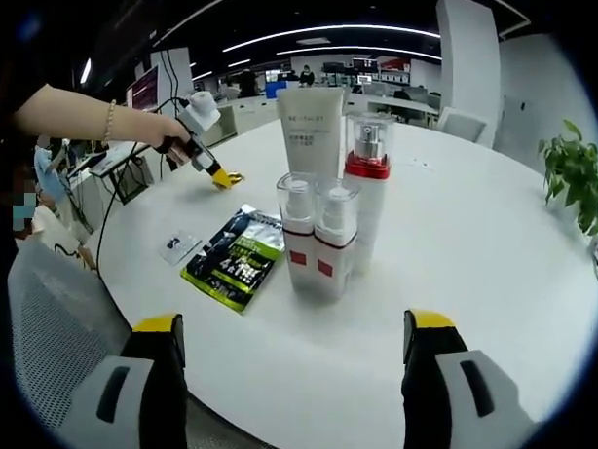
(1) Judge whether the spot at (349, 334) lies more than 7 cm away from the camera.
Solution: yes
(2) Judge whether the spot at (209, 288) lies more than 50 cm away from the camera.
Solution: no
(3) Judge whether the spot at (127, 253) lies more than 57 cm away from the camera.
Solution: no
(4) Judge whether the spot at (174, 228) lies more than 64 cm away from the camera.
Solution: no
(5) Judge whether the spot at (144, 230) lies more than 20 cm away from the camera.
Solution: yes
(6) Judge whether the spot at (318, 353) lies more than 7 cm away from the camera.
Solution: yes
